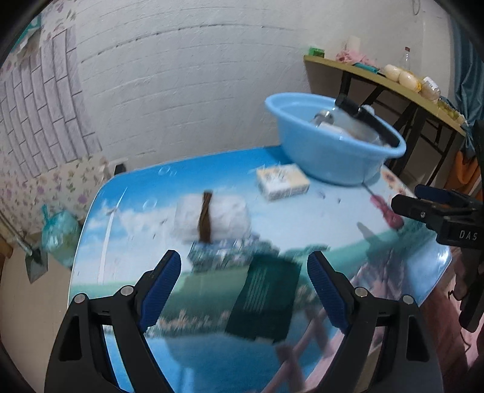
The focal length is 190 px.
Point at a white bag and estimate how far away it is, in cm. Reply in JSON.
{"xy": [218, 218], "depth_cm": 19.0}
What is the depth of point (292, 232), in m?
0.208
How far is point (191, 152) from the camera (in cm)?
76.6
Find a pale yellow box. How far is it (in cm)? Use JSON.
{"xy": [283, 181], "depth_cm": 23.9}
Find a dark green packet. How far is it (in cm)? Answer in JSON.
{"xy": [263, 302], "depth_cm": 14.3}
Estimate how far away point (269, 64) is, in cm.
57.8
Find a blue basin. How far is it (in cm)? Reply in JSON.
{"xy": [330, 154], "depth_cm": 22.0}
